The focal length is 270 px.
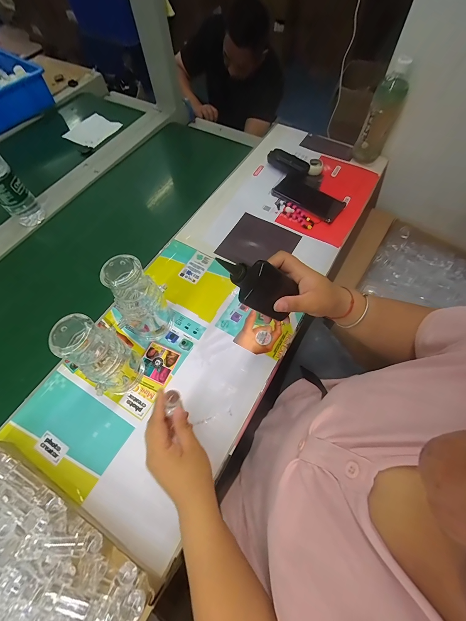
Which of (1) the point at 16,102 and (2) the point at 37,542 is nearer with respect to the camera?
(2) the point at 37,542

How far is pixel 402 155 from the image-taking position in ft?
2.399

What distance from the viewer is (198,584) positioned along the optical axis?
28.7 centimetres

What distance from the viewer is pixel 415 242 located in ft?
2.613

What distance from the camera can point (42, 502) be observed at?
0.351m

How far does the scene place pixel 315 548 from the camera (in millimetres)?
237

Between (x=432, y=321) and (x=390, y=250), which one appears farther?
(x=390, y=250)

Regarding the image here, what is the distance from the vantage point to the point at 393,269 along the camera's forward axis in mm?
783

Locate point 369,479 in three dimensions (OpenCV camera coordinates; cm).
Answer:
(12.4, 15.4, 24.5)

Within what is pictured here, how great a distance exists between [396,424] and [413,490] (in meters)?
0.052

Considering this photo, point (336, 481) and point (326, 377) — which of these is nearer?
point (336, 481)

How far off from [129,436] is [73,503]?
0.108m

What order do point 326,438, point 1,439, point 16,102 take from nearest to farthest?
point 326,438 < point 1,439 < point 16,102

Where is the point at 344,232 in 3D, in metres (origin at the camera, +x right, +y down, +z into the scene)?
(0.250, -0.175, 0.602)

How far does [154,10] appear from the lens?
0.653 metres

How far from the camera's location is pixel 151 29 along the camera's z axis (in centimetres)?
69.2

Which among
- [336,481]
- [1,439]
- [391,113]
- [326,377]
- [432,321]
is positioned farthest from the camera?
[391,113]

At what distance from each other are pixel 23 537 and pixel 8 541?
0.046 ft

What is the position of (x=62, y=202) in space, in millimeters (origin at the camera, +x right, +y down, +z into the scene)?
(-431, -273, 682)

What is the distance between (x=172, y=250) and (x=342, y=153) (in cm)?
54.7

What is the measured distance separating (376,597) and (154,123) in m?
1.049

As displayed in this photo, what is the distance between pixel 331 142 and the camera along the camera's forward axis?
74.0 cm

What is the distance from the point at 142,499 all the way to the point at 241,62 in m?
1.558
